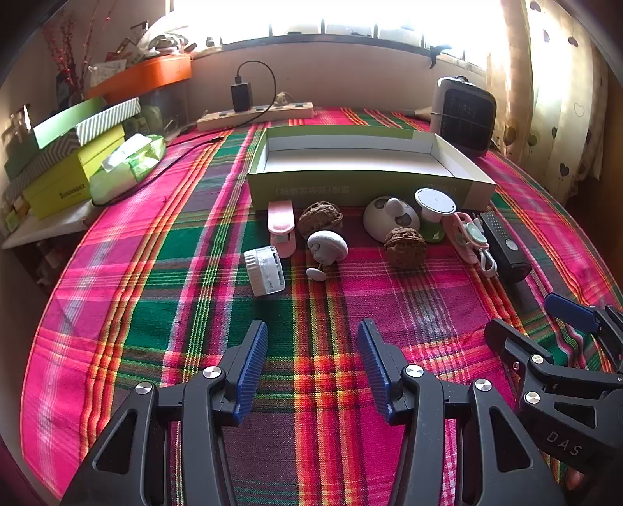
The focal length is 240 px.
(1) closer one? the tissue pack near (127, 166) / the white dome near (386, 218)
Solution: The white dome is closer.
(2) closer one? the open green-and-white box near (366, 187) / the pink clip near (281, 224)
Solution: The pink clip is closer.
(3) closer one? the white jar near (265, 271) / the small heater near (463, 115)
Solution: The white jar is closer.
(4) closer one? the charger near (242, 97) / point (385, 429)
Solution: Point (385, 429) is closer.
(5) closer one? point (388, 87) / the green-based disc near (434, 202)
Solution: The green-based disc near (434, 202) is closer.
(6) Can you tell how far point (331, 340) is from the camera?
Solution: The depth is 4.9 inches.
